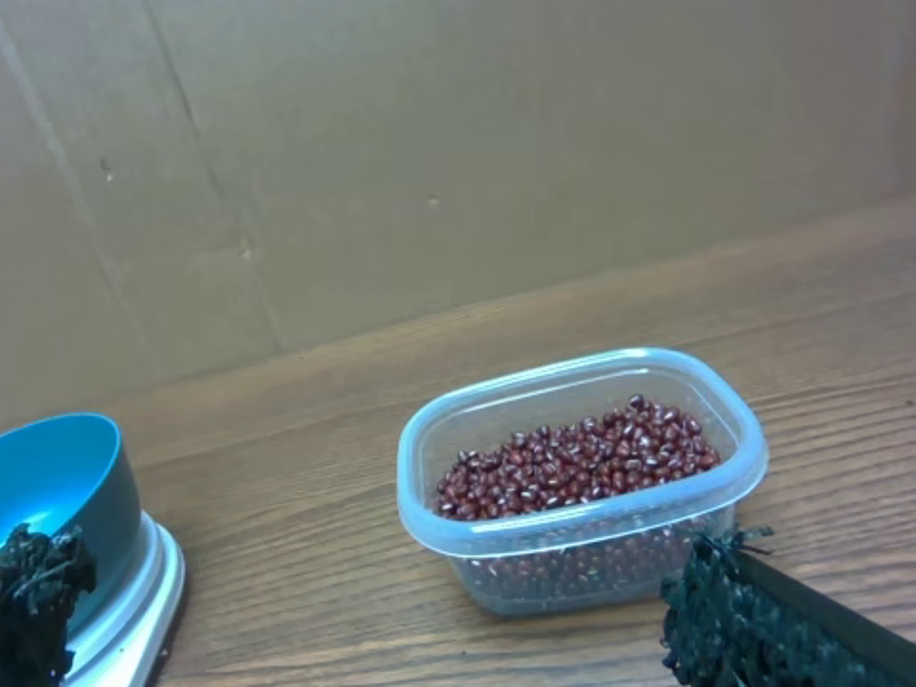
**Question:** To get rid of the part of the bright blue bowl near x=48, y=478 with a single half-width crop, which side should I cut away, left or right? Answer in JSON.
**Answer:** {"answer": "left"}

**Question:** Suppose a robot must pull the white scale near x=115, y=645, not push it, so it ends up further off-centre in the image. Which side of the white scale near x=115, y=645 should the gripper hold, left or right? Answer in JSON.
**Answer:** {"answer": "left"}

